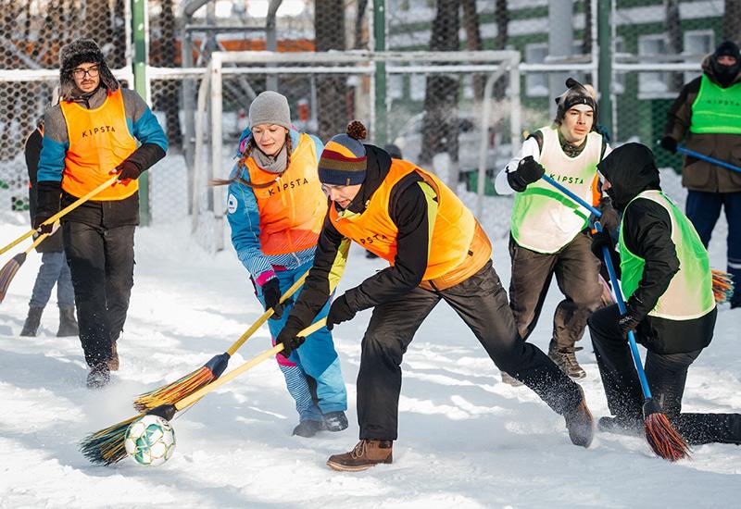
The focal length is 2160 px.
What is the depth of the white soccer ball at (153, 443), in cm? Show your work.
Edges: (151, 414), (151, 466)
Actual size ≈ 20.7 cm
Apparent size = 466 - 414 = 52 px
Distance from the camera = focal length × actual size / apparent size = 2160 × 20.7 / 52 = 859.8 cm
